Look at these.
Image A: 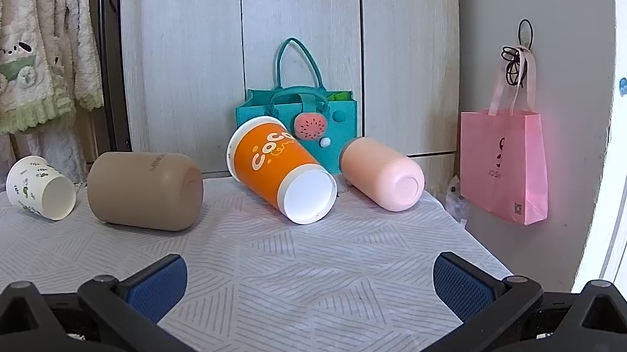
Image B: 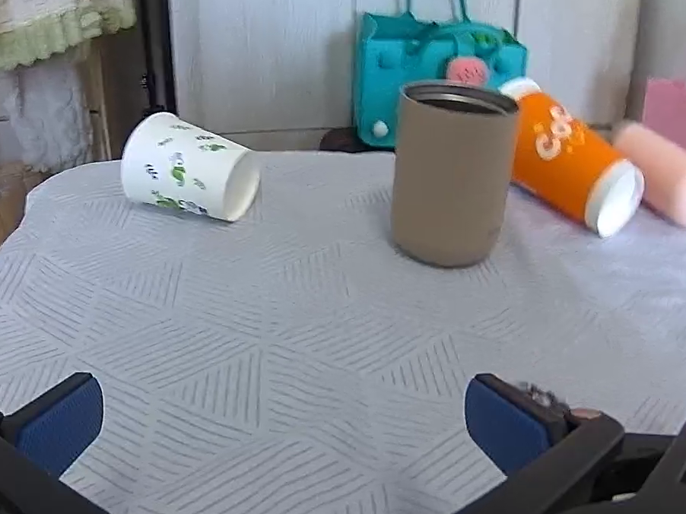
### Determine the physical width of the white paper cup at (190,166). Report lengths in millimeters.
59 millimeters

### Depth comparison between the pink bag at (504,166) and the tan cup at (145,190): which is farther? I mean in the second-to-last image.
the pink bag

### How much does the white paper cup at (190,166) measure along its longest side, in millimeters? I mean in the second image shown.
100 millimeters

